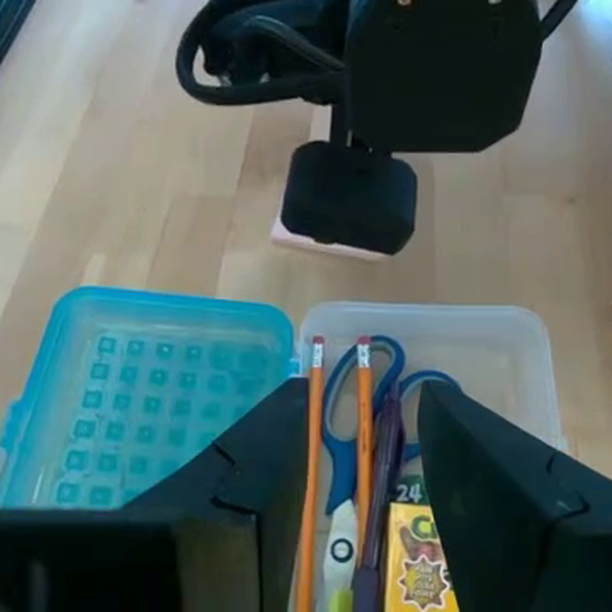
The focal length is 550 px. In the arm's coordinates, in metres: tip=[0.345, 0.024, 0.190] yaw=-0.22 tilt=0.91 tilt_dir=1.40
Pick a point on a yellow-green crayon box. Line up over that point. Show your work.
Yellow-green crayon box: at (415, 553)
Going straight down, the gripper lands at: (362, 552)
Offset right in the image ~ 0.023 m
Offset up in the image ~ -0.003 m
Image right, in the arm's axes = (cos(yaw), sin(yaw)) = (cos(-0.22), sin(-0.22)) = (0.976, -0.218)
Image up, in the arm's axes = (-sin(yaw), cos(yaw)) = (0.218, 0.976)
Move = offset right * image right + offset up * image up = 0.023 * (0.976, -0.218) + (-0.003) * (0.218, 0.976) = (0.022, -0.008) m
Target = tip + move = (0.345, 0.024) + (0.022, -0.008) = (0.367, 0.016) m
Length of the move = sqrt(0.022**2 + (-0.008)**2) = 0.023 m
Lined up before the move (within 0.02 m)? 0.023 >= 0.02, so no
